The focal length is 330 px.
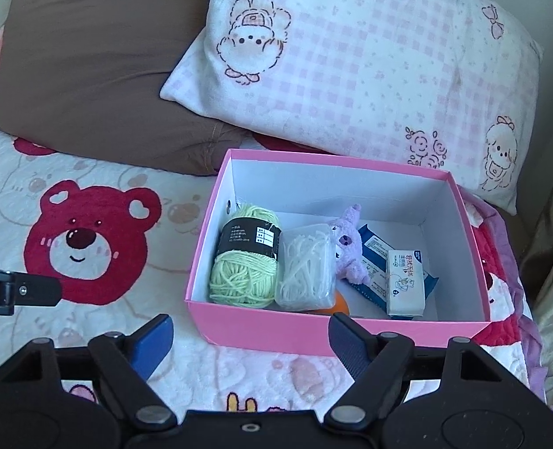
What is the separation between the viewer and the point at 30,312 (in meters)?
0.336

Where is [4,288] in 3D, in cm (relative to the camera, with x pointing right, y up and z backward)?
(-11.8, -2.6, -10.5)

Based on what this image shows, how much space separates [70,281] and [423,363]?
0.435m

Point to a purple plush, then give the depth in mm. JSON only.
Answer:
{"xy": [351, 245], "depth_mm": 368}

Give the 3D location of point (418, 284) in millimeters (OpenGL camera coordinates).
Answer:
(160, -64, -341)

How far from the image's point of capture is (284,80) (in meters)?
0.443

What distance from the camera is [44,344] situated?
71 mm

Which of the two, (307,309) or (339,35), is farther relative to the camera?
(339,35)

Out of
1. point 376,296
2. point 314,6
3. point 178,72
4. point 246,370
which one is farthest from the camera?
point 178,72

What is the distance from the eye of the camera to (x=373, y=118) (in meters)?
0.484

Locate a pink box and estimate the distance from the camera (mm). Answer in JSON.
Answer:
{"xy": [297, 333], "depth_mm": 287}

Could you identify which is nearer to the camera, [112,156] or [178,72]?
[178,72]

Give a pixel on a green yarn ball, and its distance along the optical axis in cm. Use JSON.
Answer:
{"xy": [242, 269], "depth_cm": 32.1}

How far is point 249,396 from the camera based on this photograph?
30.0cm

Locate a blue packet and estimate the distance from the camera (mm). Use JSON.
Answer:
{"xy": [375, 249], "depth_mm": 398}

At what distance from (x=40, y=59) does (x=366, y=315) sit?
724 mm

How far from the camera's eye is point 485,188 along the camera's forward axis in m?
0.500

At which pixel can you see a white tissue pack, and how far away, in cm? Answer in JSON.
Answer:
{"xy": [406, 283], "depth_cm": 34.4}

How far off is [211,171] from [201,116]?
3.54 inches

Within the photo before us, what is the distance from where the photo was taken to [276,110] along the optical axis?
1.513ft

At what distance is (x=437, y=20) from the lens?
0.422 m

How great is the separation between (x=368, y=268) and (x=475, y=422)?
343mm

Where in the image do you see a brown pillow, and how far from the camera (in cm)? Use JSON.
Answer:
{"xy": [99, 81], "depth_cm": 48.0}
